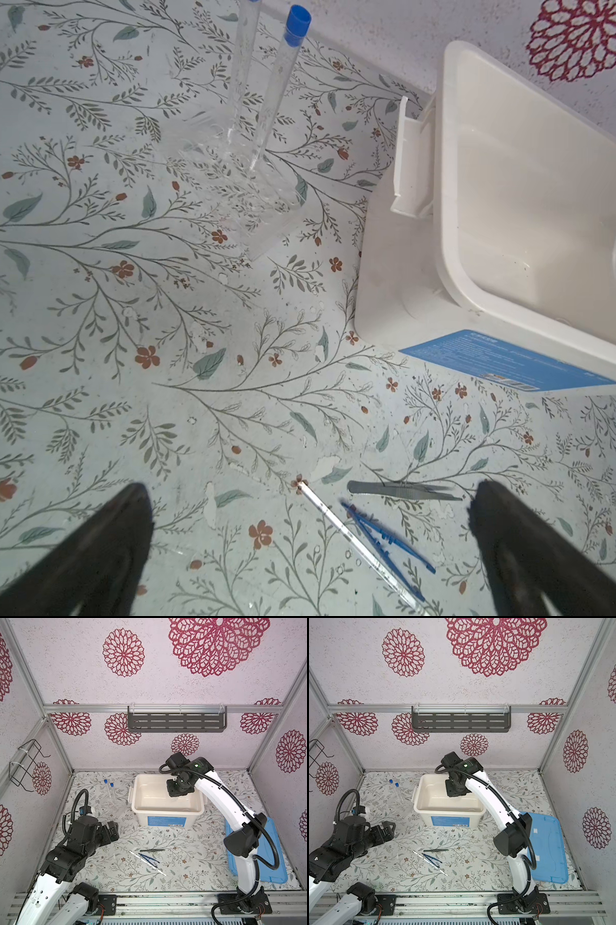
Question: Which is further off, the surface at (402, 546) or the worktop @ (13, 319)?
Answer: the surface at (402, 546)

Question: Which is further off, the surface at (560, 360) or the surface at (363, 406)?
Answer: the surface at (363, 406)

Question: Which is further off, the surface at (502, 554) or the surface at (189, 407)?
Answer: the surface at (189, 407)

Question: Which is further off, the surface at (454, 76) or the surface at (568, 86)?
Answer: the surface at (568, 86)

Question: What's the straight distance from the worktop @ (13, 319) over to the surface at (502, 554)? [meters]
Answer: 0.330 meters

